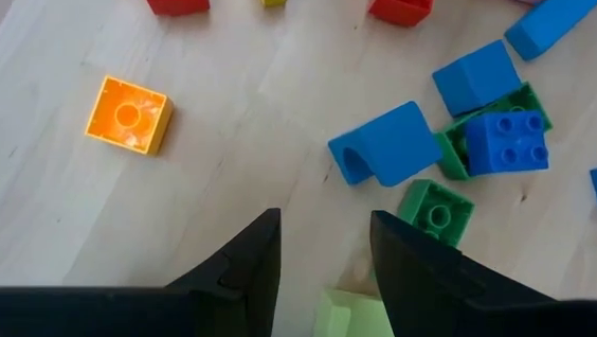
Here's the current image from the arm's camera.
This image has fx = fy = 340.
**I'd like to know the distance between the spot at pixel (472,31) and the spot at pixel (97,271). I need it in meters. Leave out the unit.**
0.273

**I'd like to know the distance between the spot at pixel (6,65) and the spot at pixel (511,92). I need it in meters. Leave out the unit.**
0.283

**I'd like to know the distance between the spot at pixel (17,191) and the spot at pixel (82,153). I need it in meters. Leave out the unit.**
0.039

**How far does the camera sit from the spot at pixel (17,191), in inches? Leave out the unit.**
7.1

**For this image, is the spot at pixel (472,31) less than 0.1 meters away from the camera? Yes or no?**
No.

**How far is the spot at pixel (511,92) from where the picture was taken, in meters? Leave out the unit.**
0.198

